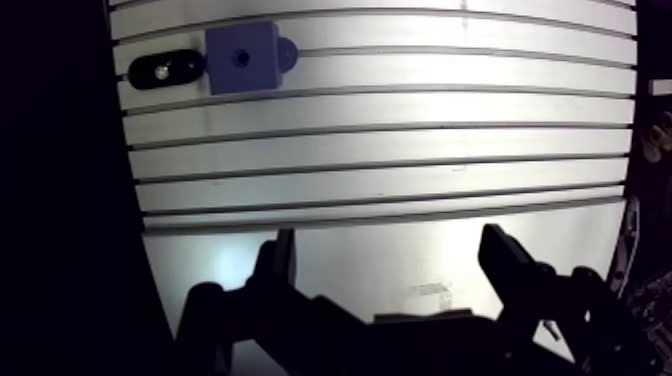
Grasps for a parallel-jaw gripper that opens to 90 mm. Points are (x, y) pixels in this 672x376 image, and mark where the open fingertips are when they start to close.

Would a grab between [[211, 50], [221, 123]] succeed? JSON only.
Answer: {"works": false, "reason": "finger_hits_object"}

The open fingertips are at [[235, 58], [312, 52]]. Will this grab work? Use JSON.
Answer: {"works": false, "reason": "finger_hits_object"}

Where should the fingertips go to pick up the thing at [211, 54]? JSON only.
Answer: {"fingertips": [[238, 22], [244, 95]]}

